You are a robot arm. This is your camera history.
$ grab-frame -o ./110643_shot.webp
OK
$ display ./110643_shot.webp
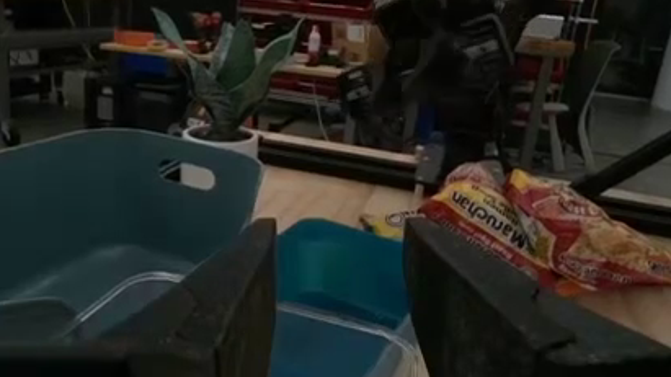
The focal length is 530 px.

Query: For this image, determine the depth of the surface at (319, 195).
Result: It's about 68.4 cm away.
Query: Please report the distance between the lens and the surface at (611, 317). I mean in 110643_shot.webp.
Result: That's 48.9 cm.
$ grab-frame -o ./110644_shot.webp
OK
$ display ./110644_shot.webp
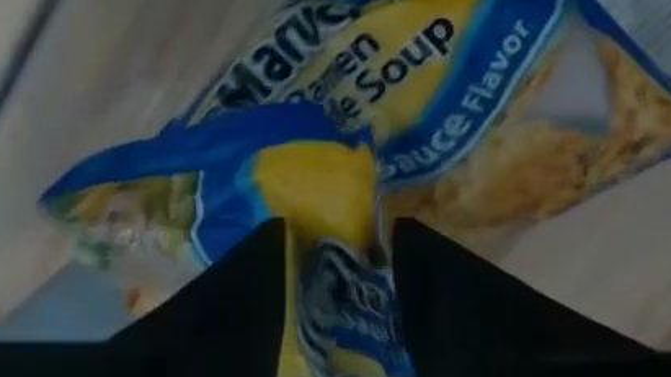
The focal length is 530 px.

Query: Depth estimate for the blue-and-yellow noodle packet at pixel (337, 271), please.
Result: Roughly 10.6 cm from the viewpoint.
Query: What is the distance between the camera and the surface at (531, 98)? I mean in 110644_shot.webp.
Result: About 13.4 cm from the camera.
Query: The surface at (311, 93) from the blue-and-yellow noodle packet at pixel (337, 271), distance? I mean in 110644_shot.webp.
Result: 4.9 cm
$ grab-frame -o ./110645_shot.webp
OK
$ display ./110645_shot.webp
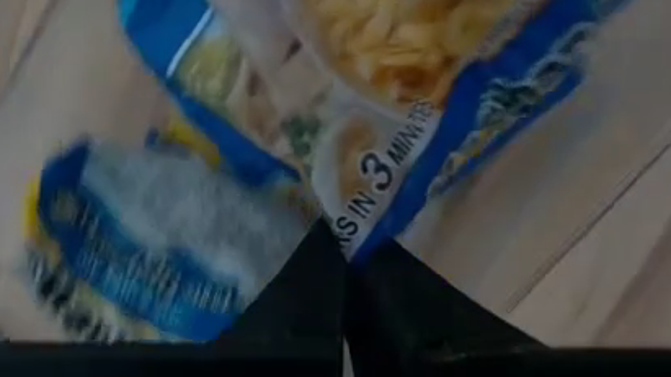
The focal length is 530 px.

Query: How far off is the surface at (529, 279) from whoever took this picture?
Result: Close to 22.4 cm.
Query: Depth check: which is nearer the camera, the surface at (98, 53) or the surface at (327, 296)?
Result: It's the surface at (327, 296).
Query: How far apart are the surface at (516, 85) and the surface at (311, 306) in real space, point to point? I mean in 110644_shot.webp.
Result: Roughly 7.3 cm.
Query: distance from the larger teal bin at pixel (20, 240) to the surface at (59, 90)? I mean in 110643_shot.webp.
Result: Around 349.0 cm.
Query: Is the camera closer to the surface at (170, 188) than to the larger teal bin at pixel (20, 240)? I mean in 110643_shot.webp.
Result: Nope
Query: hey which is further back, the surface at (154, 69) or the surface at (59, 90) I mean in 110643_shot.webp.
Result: The surface at (59, 90).
